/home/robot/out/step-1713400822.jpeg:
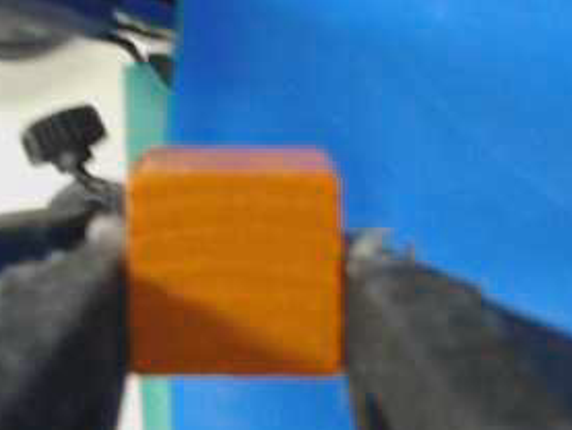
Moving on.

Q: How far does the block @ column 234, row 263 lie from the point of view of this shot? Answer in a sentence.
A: It's 15.1 cm away.
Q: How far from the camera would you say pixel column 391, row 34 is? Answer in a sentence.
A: That's 39.6 cm.
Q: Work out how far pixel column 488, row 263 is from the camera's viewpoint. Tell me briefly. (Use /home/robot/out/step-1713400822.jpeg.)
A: Depth: 39.4 cm.
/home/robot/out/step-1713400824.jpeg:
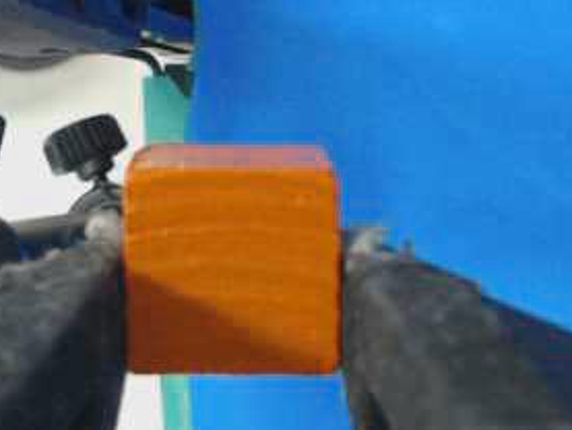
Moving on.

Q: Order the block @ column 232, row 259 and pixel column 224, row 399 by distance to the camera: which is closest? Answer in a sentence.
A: Pretty sure it's the block @ column 232, row 259.
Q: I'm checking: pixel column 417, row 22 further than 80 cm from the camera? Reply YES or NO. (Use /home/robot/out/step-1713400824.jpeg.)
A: NO
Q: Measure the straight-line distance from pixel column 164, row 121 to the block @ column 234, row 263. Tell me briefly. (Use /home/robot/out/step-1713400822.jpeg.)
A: About 23.3 cm, straight-line.
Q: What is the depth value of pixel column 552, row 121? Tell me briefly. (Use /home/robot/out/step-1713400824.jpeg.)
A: Maybe 40.7 cm.
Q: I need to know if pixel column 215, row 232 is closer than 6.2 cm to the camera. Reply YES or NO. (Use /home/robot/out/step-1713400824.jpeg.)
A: NO
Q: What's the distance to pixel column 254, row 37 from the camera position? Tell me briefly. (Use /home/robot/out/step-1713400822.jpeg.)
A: Depth: 39.4 cm.
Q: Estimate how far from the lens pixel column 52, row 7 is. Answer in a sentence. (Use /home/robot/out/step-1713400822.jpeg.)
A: Its depth is about 24.6 cm.
